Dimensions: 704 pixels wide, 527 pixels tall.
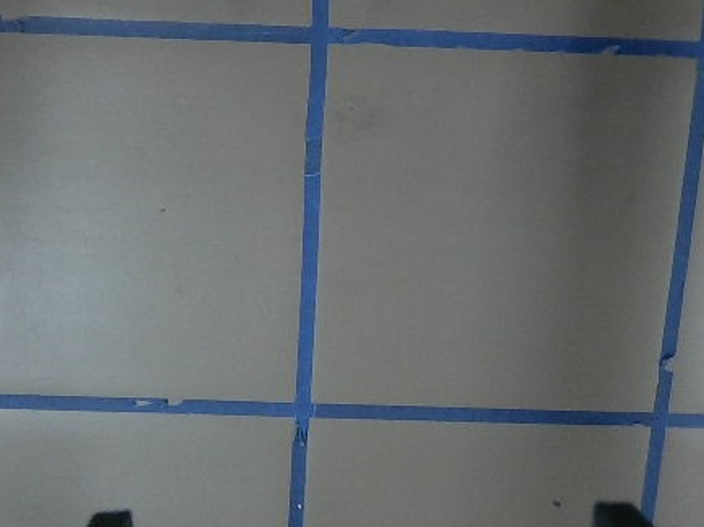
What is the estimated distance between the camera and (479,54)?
0.460 metres

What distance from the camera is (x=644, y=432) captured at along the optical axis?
0.516 metres

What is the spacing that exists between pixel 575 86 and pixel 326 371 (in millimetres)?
236

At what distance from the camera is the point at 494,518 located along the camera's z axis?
0.519 metres

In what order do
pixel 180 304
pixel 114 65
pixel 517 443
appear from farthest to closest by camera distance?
pixel 517 443
pixel 180 304
pixel 114 65

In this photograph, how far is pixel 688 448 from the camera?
0.520 m

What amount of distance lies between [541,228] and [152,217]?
0.801 ft

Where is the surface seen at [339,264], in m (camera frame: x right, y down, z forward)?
(-0.008, 0.000, 0.478)

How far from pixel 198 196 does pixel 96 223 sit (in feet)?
0.217

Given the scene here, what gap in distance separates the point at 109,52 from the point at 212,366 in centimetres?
20.6

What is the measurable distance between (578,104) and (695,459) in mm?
253

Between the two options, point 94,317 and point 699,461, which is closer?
point 94,317

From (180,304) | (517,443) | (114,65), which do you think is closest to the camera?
(114,65)

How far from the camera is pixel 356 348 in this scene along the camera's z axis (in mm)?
489

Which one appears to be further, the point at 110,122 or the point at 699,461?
the point at 699,461

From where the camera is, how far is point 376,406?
49.8 cm

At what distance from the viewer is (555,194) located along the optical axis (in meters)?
0.480

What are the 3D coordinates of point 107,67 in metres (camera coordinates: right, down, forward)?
(-0.147, -0.119, 0.444)

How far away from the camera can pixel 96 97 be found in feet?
1.465

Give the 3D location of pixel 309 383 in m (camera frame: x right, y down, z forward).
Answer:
(-0.028, 0.079, 0.491)

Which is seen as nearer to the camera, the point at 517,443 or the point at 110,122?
the point at 110,122

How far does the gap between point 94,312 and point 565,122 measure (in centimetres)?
31.8

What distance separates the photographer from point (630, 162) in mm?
480
